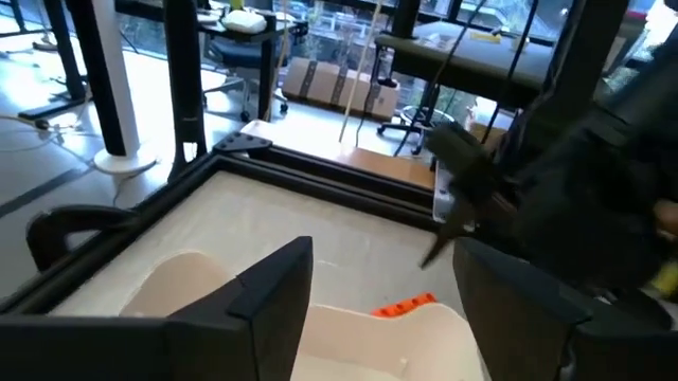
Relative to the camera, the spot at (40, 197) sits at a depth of 1.65 m.
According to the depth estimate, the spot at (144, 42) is 2.91 m from the camera.
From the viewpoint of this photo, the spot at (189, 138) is 1.85 m away.
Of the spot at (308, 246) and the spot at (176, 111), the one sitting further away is the spot at (176, 111).
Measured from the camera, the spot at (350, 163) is 0.51 m away.
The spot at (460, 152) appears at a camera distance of 0.22 m.
